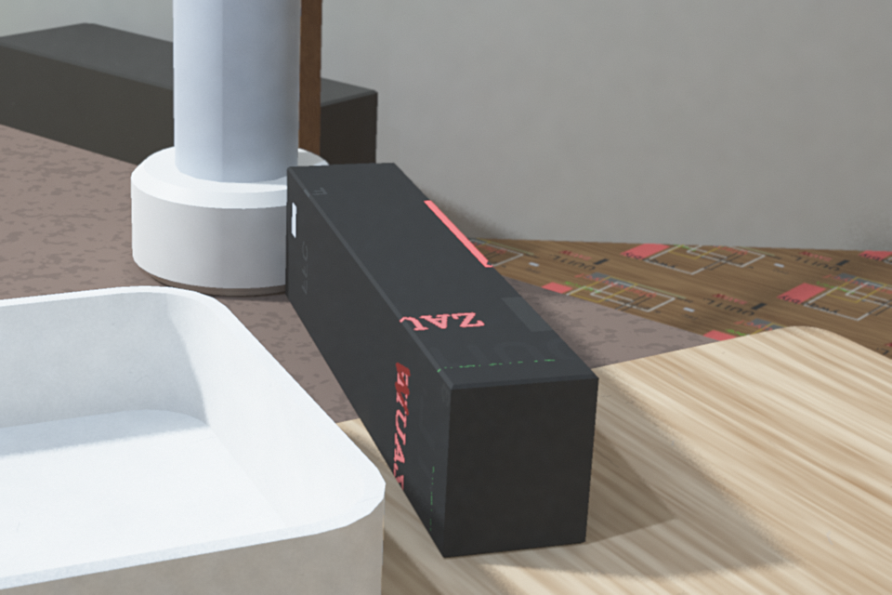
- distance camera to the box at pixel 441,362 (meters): 0.402
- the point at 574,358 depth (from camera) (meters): 0.408
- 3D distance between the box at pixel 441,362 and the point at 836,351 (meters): 0.185
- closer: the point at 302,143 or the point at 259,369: point at 259,369
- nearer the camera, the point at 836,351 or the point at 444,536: point at 444,536
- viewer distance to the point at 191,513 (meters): 0.414
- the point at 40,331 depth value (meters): 0.449
